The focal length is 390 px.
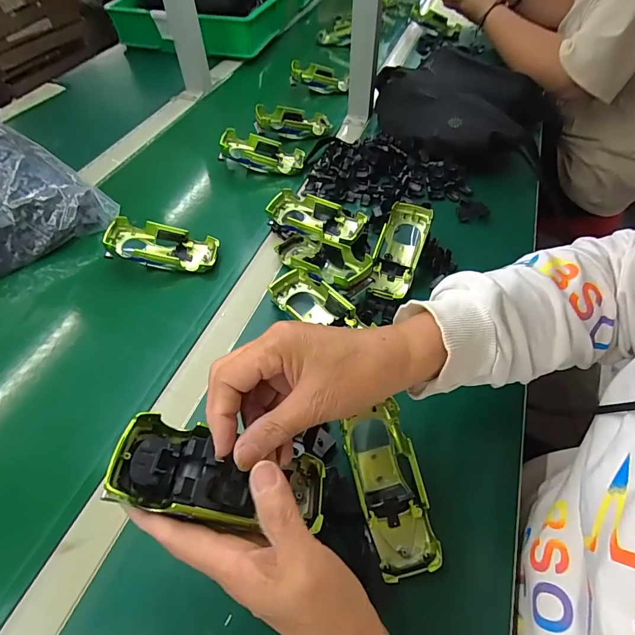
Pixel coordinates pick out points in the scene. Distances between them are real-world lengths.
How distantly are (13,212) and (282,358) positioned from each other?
47.4cm

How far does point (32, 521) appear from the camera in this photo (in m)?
0.34

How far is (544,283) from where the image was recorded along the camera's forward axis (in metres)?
0.29

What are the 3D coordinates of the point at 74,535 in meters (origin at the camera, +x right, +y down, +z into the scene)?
(-0.197, 0.176, 0.315)

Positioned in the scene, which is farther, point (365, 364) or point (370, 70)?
point (370, 70)

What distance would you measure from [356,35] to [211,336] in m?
0.56

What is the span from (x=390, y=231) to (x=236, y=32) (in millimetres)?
704

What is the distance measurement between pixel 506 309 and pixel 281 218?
1.138 ft

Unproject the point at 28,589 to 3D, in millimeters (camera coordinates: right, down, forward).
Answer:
(-223, 211, 301)

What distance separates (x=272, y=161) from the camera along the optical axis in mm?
613

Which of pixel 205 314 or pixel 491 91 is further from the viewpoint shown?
pixel 491 91

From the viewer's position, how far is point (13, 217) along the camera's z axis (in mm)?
494

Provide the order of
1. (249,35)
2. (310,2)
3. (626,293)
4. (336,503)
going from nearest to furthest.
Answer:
(626,293) < (336,503) < (249,35) < (310,2)

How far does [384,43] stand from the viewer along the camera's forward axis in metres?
1.14

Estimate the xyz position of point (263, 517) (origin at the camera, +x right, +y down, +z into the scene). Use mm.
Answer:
(-29, 108, 210)

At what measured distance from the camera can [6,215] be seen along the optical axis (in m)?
0.49

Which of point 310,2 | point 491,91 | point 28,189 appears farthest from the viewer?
point 310,2

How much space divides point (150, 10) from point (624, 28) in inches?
38.12

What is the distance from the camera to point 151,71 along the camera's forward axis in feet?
3.13

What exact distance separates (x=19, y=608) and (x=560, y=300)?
460mm

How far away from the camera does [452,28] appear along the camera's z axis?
1.01m

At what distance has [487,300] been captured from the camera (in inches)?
10.39

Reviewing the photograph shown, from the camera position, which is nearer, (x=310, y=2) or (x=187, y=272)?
(x=187, y=272)
